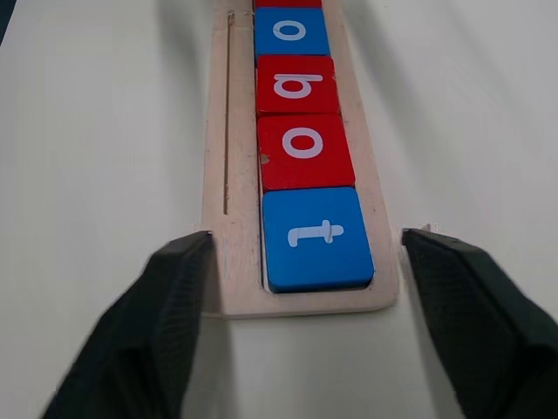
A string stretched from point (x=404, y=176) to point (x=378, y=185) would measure 1.7 centimetres.
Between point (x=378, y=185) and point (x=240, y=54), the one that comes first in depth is point (x=378, y=185).
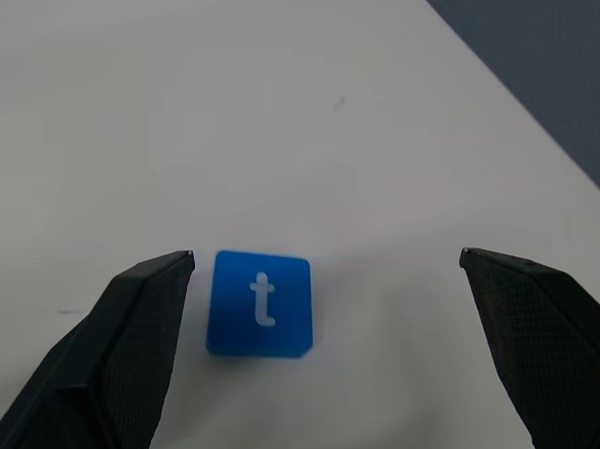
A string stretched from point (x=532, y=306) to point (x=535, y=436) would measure 2.4 centimetres.
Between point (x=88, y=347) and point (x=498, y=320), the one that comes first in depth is point (x=88, y=347).
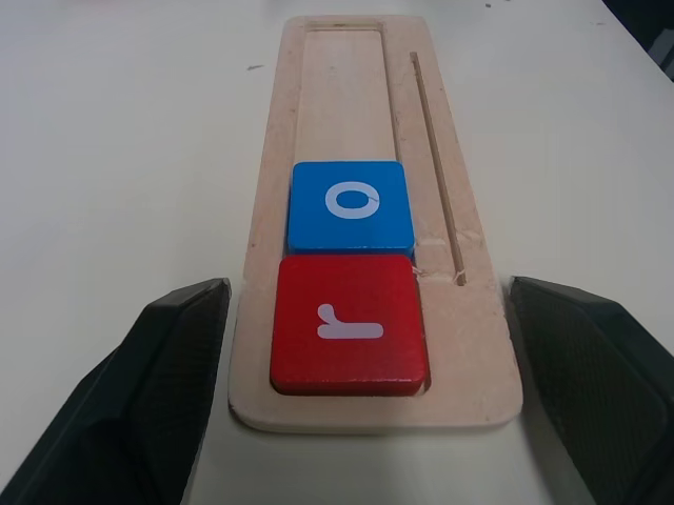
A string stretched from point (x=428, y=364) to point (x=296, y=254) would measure 3.9 centimetres.
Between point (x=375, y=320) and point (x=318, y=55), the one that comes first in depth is point (x=375, y=320).
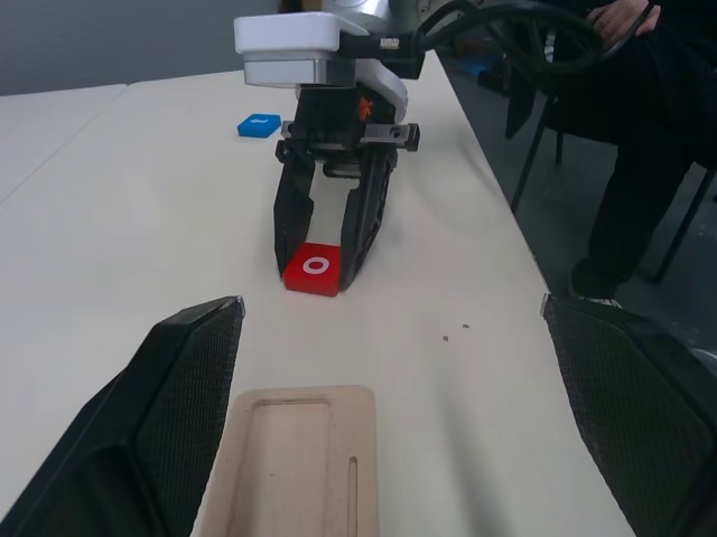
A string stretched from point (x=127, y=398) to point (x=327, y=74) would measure 17.0 centimetres.
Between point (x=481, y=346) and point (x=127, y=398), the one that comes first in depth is point (x=127, y=398).
